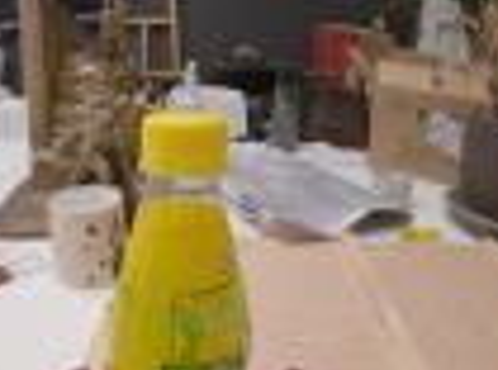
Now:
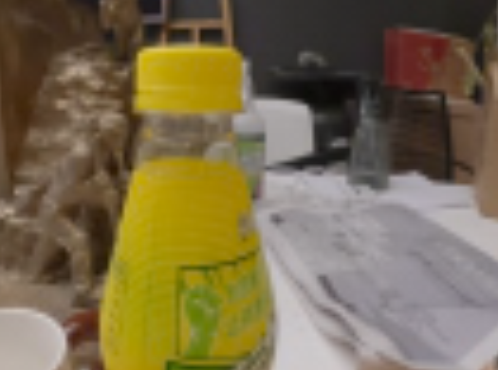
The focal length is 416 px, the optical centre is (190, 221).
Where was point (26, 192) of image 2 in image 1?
[59, 143]
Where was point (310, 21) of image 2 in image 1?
[248, 17]
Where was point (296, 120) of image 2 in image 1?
[231, 105]
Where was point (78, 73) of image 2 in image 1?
[88, 70]
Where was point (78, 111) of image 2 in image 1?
[89, 94]
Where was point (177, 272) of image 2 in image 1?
moved
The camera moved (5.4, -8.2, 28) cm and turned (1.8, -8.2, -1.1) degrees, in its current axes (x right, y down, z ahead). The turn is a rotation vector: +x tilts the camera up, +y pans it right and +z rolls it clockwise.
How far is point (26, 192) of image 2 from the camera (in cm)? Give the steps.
In image 1: (59, 143)
Lens distortion: too large to triangulate
Estimated depth ≈ 40.5 cm
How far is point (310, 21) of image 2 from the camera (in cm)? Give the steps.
In image 1: (248, 17)
Lens distortion: too large to triangulate
Estimated depth ≈ 202.6 cm
